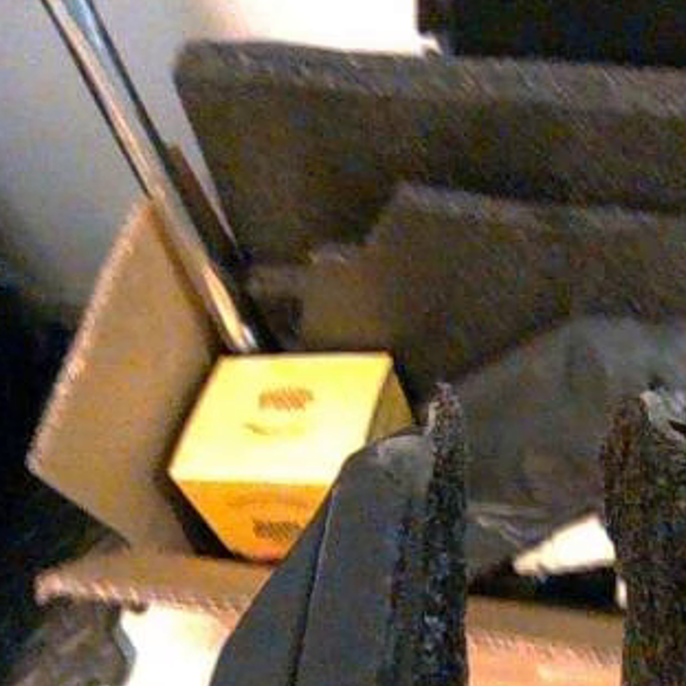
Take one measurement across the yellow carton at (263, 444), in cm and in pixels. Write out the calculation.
True span ≈ 10.6 cm
Endpoints: (200, 510), (351, 354)
Span in the image = √((351 − 200)² + (510 − 354)²) = 217 px
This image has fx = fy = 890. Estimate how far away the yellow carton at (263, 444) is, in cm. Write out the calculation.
Depth = focal length × true span / span in the image = 890 × 10.6 / 217 = 43.5 cm
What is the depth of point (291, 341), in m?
0.466
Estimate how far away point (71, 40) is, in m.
0.349
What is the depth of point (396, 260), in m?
0.388
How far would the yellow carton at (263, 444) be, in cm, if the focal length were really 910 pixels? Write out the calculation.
Depth = focal length × true span / span in the image = 910 × 10.6 / 217 = 44.5 cm
